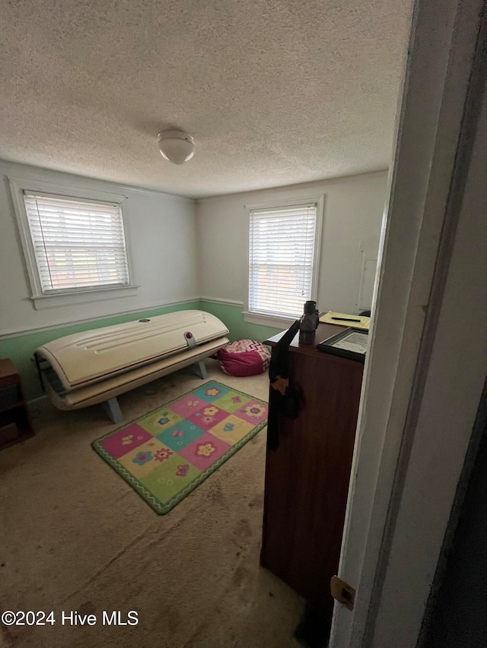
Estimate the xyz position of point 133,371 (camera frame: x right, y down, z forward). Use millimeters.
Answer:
(-1054, 460, 2488)

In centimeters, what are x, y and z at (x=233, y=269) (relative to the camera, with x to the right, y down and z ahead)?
(-14, -80, 379)

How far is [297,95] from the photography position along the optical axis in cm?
129

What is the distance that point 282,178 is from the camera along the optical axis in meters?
2.74

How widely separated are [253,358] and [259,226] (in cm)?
174

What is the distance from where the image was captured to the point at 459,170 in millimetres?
293

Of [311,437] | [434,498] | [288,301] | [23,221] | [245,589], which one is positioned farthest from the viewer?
[288,301]

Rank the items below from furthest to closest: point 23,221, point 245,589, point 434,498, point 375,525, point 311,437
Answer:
point 23,221, point 245,589, point 311,437, point 375,525, point 434,498

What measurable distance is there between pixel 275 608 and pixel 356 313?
2.48 m

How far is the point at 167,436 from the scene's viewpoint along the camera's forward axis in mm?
2209

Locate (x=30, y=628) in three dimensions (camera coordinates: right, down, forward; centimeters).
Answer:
(-91, 130, 111)

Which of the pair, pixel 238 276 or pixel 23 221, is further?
pixel 238 276

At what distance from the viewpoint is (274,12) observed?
855 mm

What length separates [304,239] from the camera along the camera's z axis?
312cm

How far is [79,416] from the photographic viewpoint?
8.18 ft

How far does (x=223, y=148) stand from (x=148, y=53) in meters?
0.97

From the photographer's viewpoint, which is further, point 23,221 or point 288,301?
point 288,301

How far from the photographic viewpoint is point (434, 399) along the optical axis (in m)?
0.35

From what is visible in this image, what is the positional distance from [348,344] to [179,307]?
3.35 m

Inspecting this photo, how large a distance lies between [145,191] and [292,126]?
2.32m

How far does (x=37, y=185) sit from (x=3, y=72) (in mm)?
1643

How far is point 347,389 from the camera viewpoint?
34.8 inches

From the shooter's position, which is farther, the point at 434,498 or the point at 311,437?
the point at 311,437
